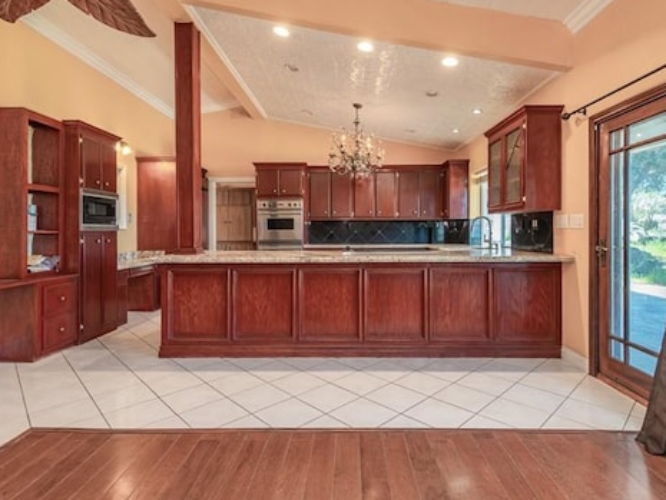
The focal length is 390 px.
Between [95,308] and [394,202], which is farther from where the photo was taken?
[394,202]

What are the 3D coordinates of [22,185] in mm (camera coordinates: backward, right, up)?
(-3540, -2611, 558)

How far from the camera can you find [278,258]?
3.46 m

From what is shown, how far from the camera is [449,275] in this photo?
3.40m

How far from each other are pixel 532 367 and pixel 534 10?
9.38ft

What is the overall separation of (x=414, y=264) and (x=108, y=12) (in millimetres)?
2703

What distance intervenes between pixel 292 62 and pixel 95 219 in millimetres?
2659

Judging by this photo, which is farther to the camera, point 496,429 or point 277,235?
point 277,235

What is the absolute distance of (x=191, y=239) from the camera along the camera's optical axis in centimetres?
372

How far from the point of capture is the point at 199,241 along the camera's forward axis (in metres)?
3.81

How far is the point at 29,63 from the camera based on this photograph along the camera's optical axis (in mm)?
3837

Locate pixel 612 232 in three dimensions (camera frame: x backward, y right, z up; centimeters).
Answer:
(-267, 205, 13)

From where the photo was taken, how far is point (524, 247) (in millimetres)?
3946

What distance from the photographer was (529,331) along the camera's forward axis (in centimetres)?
335

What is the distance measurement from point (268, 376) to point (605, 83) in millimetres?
3286

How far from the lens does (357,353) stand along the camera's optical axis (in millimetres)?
3466

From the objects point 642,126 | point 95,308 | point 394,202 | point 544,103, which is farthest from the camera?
point 394,202

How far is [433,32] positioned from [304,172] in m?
3.80

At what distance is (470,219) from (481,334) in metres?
3.30

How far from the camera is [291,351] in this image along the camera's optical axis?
3506mm

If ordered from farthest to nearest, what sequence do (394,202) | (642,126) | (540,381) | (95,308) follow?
1. (394,202)
2. (95,308)
3. (540,381)
4. (642,126)

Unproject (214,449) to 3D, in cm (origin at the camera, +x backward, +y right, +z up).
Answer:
(-207, -59, -100)

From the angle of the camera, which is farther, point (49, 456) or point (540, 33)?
point (540, 33)
